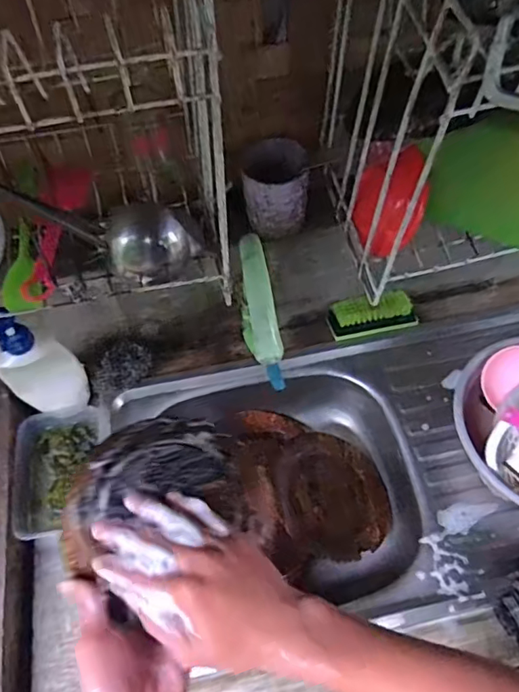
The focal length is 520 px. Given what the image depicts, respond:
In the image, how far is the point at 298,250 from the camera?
0.786 meters

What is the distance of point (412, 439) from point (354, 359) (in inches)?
5.95

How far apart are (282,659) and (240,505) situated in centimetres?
13.3

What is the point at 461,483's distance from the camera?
714 mm

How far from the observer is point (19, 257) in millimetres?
536

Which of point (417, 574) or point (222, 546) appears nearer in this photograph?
point (222, 546)

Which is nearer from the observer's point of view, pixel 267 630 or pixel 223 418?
pixel 267 630

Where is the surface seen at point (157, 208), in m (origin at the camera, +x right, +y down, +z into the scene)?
(-0.097, -0.131, 0.500)

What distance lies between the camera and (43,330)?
719mm

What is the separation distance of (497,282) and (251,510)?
2.048 ft

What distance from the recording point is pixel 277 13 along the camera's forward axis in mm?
549

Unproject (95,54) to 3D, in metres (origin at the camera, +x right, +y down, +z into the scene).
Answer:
(-0.165, -0.295, 0.529)

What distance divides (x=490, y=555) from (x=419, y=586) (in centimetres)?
10.0

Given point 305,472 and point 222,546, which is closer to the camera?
point 222,546

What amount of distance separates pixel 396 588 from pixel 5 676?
1.519 feet

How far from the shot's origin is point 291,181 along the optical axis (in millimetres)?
618

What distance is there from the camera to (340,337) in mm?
823

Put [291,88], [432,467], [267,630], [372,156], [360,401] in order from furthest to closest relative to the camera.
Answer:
[360,401], [432,467], [291,88], [372,156], [267,630]

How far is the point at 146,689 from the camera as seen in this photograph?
1.257 feet

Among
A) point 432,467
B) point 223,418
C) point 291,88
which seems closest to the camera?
point 291,88

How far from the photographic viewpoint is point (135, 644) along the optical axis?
16.06 inches

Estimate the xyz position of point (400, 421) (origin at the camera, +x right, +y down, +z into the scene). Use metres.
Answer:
(0.204, 0.109, 0.757)
